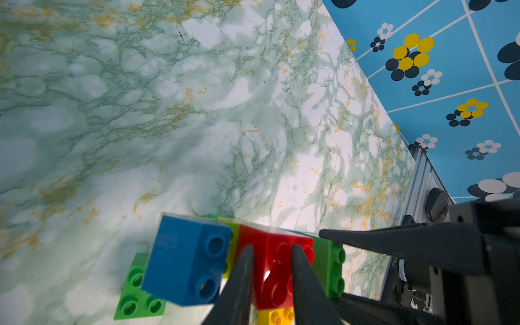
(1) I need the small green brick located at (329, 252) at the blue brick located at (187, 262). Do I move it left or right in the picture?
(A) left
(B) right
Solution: (A)
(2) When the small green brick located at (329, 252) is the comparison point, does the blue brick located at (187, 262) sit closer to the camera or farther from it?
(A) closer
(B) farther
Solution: (A)
